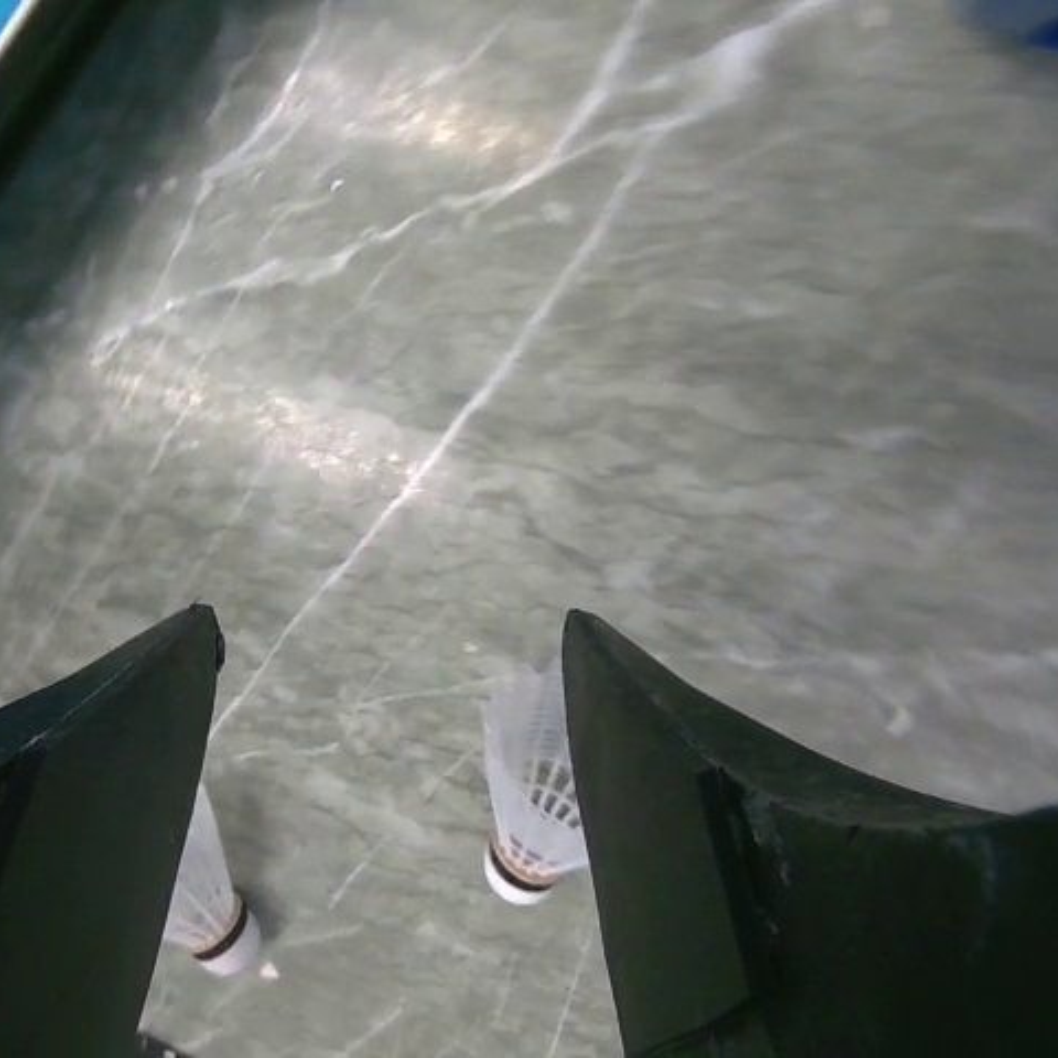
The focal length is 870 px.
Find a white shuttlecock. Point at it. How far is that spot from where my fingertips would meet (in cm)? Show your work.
Where the fingertips would meet: at (384, 632), depth ≈ 14.9 cm
White shuttlecock: at (538, 838), depth ≈ 29.8 cm
Ahead = object depth − fingertip depth = 29.8 − 14.9 = 14.9 cm
Right of the fingertips ≈ 4.8 cm
Down from the fingertips ≈ 9.0 cm
Straight-line distance = √(ahead² + right² + down²) = √(14.9² + 4.8² + 9.0²) = 18.1 cm
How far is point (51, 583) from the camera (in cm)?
33.2
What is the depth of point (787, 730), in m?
0.26
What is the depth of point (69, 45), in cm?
21.2
